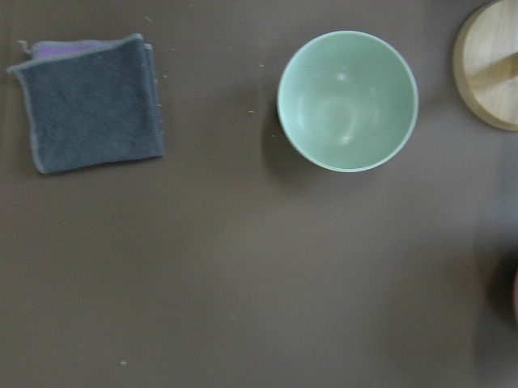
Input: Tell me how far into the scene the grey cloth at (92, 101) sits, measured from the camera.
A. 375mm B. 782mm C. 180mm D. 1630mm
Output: A
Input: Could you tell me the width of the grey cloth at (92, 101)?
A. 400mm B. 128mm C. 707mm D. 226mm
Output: B
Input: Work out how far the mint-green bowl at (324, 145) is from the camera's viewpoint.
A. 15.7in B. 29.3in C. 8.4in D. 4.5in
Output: A
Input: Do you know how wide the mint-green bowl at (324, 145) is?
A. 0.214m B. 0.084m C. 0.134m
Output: C
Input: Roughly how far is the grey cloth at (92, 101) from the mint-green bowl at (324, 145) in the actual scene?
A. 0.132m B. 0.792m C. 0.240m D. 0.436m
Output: C
